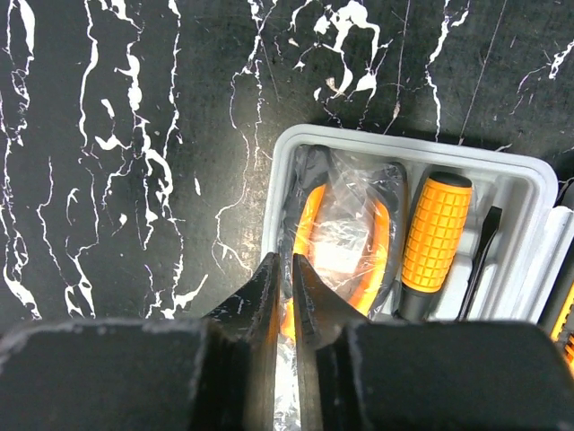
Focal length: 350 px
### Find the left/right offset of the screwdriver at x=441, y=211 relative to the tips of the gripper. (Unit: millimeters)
68 mm to the right.

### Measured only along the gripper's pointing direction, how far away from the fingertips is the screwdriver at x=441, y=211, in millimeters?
20 mm.

